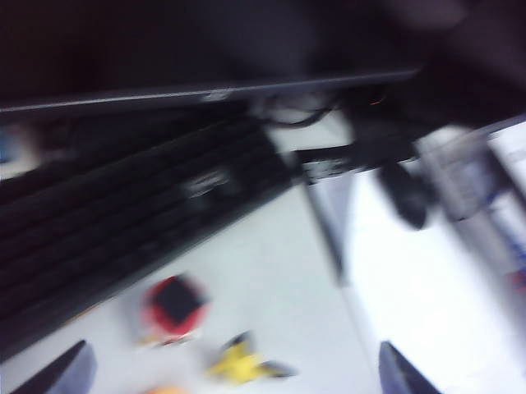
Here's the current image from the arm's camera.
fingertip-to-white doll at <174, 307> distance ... 9.4 in
